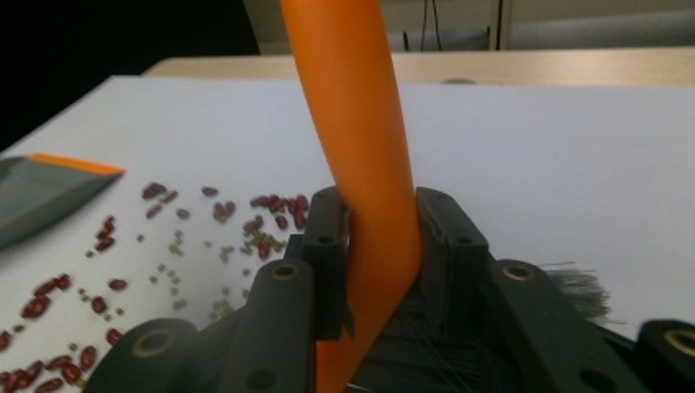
Checking the spot at column 141, row 228 against the brush handle @ column 353, row 99, the one with less depth is the brush handle @ column 353, row 99.
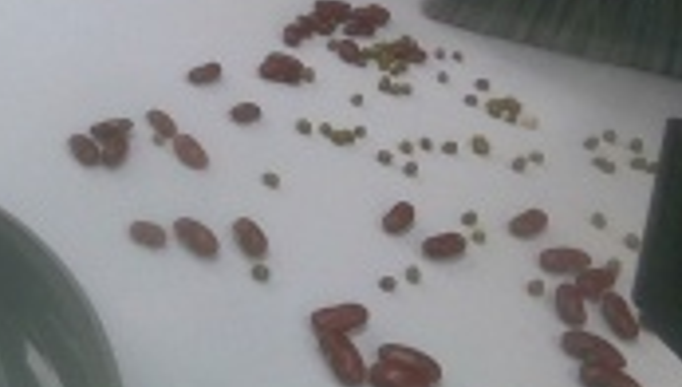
Checking the spot at column 581, row 191 against the spot at column 415, row 357, the one with less depth is the spot at column 415, row 357.
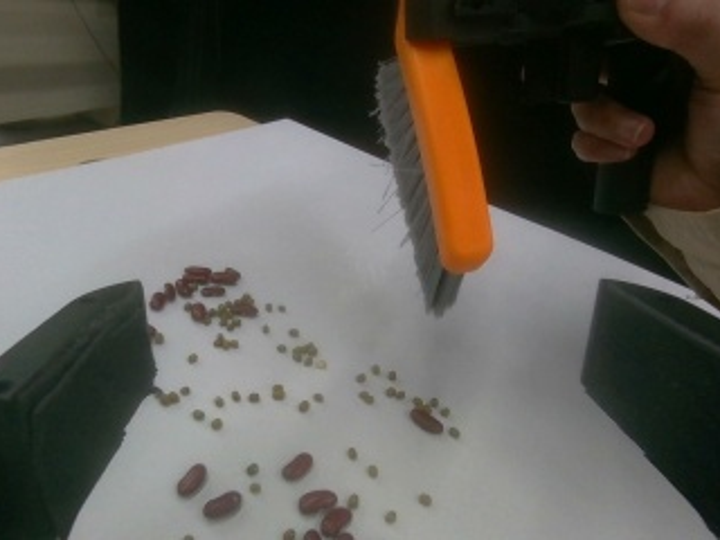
Checking the brush @ column 433, row 169 against the spot at column 95, row 343, the one with less depth is the spot at column 95, row 343.
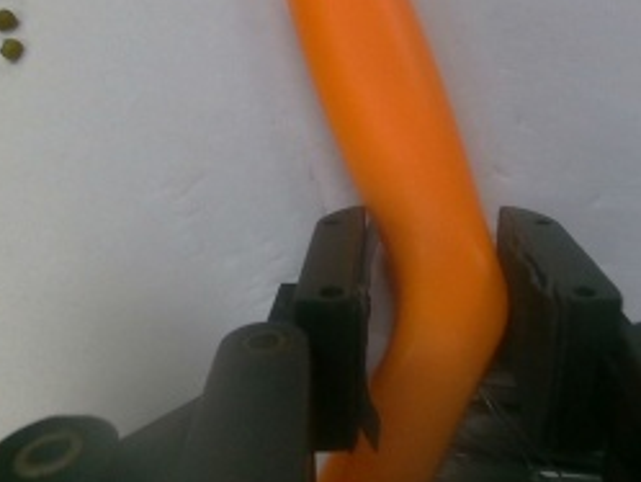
Checking the handle @ column 405, row 171 against the spot at column 199, row 86, the one with less depth is the handle @ column 405, row 171.
